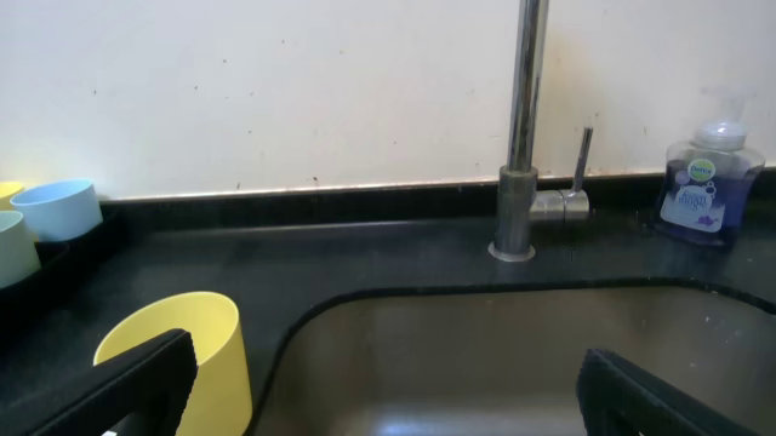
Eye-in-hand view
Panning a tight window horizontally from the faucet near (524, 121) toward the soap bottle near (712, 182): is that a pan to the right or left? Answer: right
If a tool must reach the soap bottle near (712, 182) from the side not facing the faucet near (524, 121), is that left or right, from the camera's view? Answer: right
